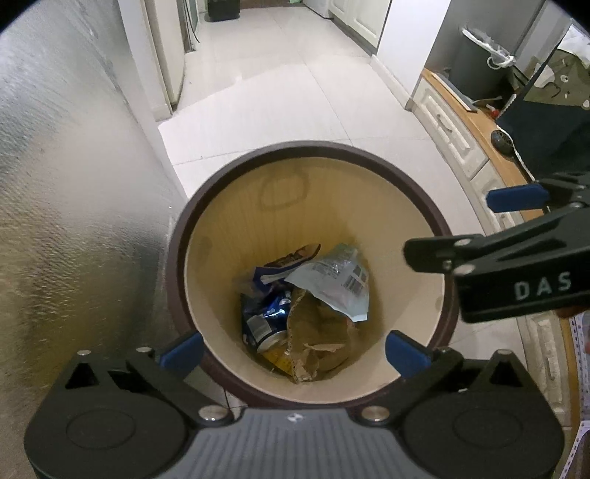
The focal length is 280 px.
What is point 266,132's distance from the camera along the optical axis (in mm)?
929

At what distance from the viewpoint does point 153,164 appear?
326 millimetres

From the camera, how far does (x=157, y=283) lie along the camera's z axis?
1.062 ft

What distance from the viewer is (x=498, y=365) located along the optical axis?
72 mm

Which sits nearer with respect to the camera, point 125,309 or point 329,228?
point 125,309

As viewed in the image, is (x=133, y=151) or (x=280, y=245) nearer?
(x=133, y=151)

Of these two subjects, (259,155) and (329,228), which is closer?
(259,155)

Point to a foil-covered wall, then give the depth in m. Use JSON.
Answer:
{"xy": [74, 221], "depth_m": 0.159}

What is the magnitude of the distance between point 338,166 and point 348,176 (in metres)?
0.016

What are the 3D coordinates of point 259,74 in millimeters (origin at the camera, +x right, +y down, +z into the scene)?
(-170, -939, 1084)

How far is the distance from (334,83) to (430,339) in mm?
1308

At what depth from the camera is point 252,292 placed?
36.0 centimetres

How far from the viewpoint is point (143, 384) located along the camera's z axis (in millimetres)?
74

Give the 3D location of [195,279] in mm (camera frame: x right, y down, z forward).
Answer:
(-84, 9, 221)

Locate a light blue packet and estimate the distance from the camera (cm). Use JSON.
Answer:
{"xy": [332, 279], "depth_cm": 33.9}

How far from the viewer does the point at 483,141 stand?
708 mm

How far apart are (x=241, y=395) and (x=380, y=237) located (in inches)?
9.53

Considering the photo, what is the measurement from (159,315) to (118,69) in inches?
12.47

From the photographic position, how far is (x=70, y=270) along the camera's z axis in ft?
0.503
